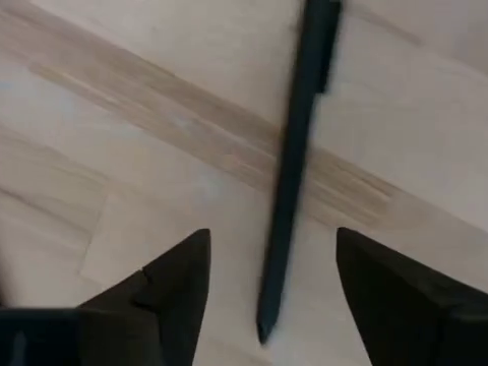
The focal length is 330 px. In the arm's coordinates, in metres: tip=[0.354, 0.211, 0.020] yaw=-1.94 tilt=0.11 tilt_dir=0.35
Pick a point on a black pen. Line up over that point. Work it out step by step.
Black pen: at (293, 164)
Going straight down, the gripper lands at: (272, 225)
Gap right in the picture ≈ 0.007 m
Gap up in the picture ≈ 0.023 m
Picture right, in the arm's axes = (cos(yaw), sin(yaw)) = (cos(-1.94), sin(-1.94)) = (-0.361, -0.933)
Picture up, in the arm's axes = (-sin(yaw), cos(yaw)) = (0.933, -0.361)
Move = gap right × picture right + gap up × picture up = 0.007 × (-0.361, -0.933) + 0.023 × (0.933, -0.361) = (0.019, -0.015) m
Target = tip + move = (0.354, 0.211) + (0.019, -0.015) = (0.373, 0.196) m
Distance to move = √(0.019² + (-0.015)²) = 0.024 m
Lined up before the move (within 0.02 m)? 0.024 ≥ 0.02, so no
